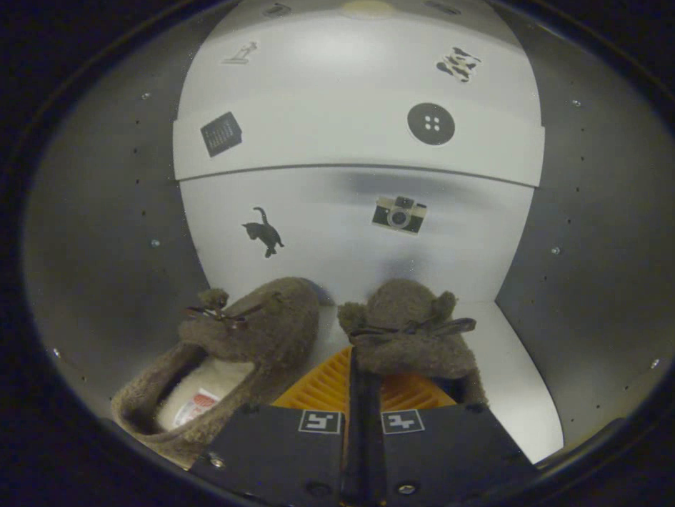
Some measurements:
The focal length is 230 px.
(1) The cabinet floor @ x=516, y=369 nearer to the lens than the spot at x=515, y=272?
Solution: yes
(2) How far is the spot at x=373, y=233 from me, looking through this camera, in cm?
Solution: 21.0cm
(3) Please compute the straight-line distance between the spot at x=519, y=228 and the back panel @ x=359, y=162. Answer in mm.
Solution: 179mm
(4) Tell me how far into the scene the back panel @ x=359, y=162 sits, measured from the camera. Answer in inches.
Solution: 6.9in
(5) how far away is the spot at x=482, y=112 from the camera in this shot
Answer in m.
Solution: 0.137m
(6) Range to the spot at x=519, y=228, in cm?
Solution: 18.9cm
